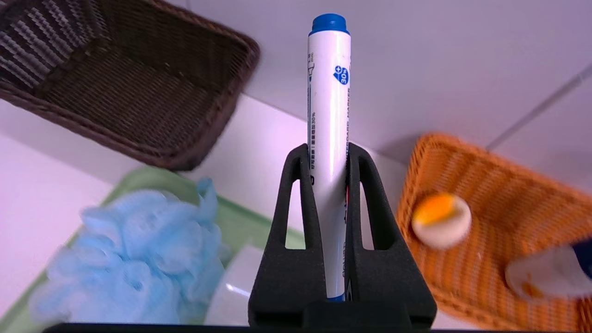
Prompt: Can you tell how far the blue cap at (329, 23) is from the camera, in meters? Just the number.
Response: 0.119

Prompt: Estimate the extra distance from the camera to the point at (448, 249) compared with the point at (507, 26). I need it in meters. Just the number.
Response: 0.129

Prompt: distance from camera to the point at (70, 269), in meters? Just the number.
Response: 0.229

Prompt: What's the camera depth reading for the point at (43, 15), in meters? Just the number.
Response: 0.386

Prompt: How far is the point at (225, 27) from me, looking through this camera, in meters? Just the number.
Response: 0.370

Prompt: need distance the blue cap at (329, 23) to the point at (528, 201)
I need it in meters. Just the number.
Response: 0.388

Prompt: Which has the larger distance to the camera, the point at (528, 201) or the point at (45, 262)?
Response: point at (528, 201)

Prompt: Based on this photo, what's the distance between the point at (45, 262) and the point at (448, 249), in meters? Just the number.
Response: 0.467

